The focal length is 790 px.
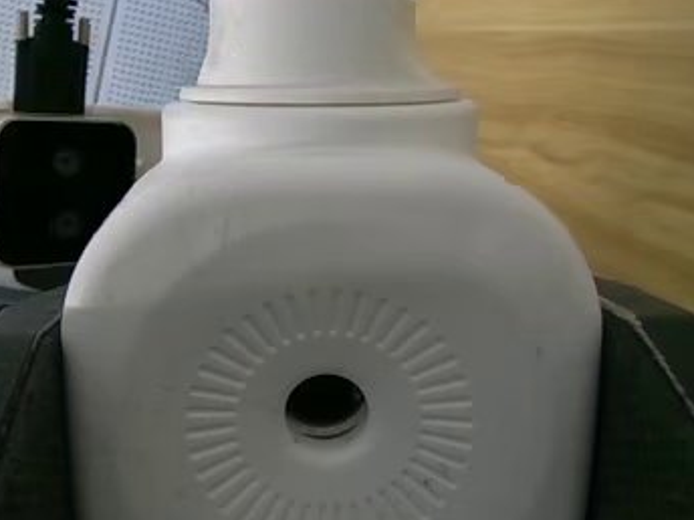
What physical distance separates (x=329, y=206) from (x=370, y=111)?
0.037 feet

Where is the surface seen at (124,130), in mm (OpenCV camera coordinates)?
(-63, -37, 217)

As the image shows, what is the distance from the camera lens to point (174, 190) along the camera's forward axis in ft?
0.252

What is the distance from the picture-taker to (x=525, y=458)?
8.4 cm

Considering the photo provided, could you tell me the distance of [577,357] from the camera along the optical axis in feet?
0.273

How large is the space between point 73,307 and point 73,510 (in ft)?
0.075

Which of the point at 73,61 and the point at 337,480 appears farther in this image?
the point at 73,61

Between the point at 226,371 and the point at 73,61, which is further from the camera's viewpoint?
the point at 73,61

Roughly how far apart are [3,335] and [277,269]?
2.9 centimetres

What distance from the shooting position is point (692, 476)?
0.229ft

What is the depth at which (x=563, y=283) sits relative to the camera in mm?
82

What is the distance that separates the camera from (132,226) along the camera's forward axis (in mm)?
76

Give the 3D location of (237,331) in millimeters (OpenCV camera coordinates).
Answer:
(-11, 7, 78)

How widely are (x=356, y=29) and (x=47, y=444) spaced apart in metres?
0.053

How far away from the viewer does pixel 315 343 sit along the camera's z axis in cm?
8.0

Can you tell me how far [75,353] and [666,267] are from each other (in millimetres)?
341

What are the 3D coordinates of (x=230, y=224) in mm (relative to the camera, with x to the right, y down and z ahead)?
(-11, -3, 75)

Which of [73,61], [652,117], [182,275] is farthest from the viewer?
[652,117]

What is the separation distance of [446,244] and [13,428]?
0.142 feet

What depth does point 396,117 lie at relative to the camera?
80 millimetres

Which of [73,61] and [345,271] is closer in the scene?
[345,271]

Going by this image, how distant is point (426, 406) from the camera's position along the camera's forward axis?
83 mm

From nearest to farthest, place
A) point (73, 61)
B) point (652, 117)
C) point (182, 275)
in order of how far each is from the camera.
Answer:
point (182, 275), point (73, 61), point (652, 117)
